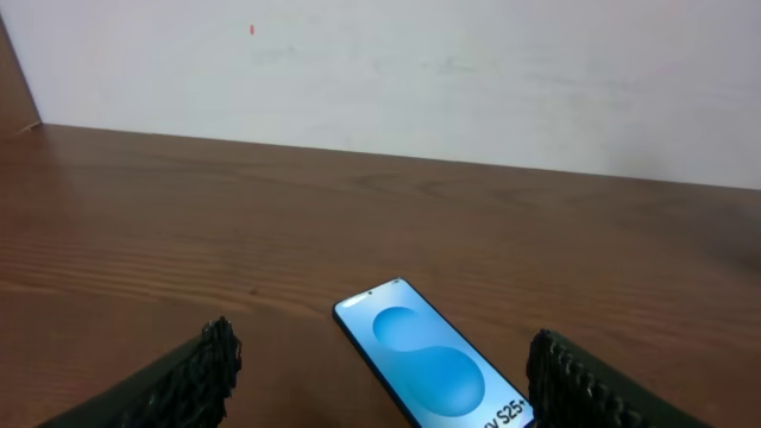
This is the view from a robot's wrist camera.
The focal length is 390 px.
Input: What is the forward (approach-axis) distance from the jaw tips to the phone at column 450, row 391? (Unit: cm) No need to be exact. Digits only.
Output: 11
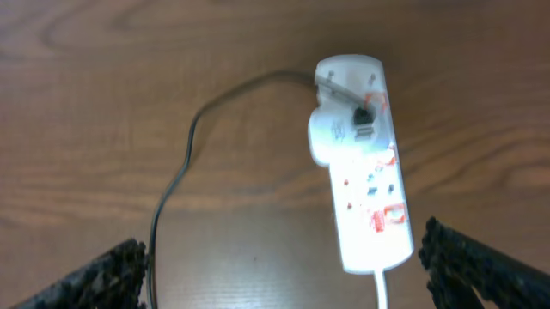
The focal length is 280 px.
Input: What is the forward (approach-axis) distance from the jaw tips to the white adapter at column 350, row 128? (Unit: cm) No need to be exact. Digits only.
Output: 15
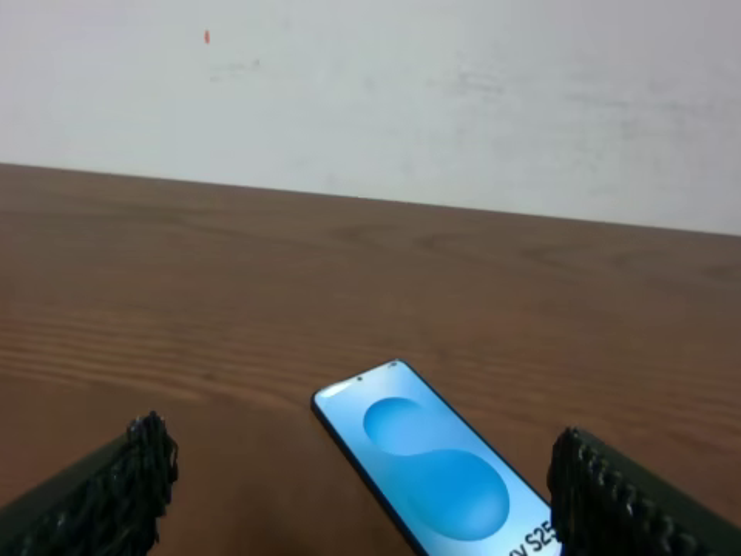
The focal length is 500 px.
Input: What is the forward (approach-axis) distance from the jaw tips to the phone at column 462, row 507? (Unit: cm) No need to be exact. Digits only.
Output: 11
